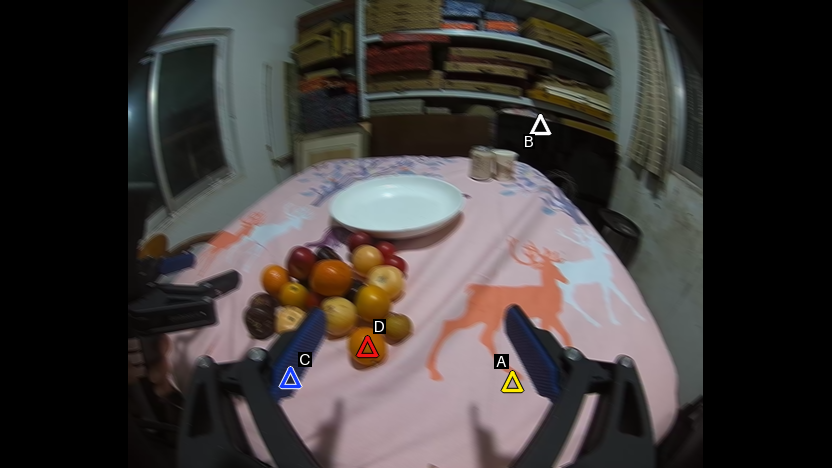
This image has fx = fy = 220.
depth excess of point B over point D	36 inches
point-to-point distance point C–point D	5 inches
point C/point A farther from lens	Point A
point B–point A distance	58 inches
